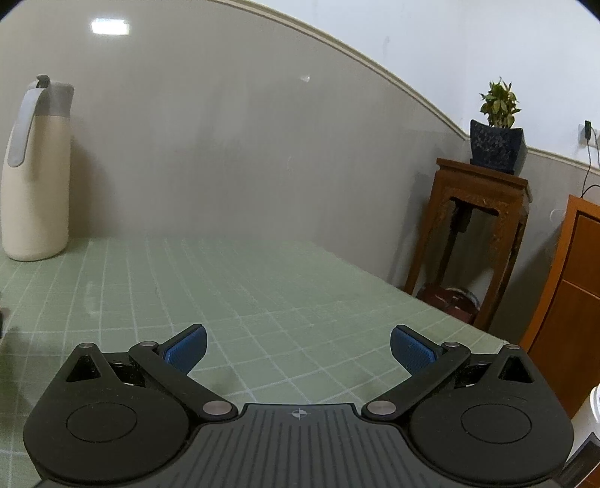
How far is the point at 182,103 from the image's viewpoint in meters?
0.449

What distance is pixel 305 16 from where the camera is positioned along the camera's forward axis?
0.515m

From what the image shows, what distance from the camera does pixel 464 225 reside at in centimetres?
96.9

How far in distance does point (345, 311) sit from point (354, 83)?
61.5 cm

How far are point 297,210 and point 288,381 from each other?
51.3 cm

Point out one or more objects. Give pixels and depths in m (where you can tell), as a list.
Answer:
- potted plant (497, 128): 0.641 m
- grey handle (25, 130)
- wooden stand (504, 234): 0.643 m

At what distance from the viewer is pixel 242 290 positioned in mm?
360

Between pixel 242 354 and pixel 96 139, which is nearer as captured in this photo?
pixel 242 354

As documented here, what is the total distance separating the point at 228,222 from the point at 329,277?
25.7 cm

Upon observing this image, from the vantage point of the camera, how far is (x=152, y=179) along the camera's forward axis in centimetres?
46.8

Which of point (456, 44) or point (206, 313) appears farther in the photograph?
point (456, 44)

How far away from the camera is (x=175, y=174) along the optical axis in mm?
491

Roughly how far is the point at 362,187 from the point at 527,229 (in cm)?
74.3

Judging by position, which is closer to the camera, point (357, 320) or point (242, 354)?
point (242, 354)

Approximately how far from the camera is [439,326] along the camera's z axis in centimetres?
36.3

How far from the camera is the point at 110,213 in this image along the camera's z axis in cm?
44.2

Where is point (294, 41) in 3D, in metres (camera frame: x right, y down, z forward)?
(-0.009, -0.505, 0.516)

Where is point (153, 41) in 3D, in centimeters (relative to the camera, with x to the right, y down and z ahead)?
(-27.8, -41.4, 36.3)
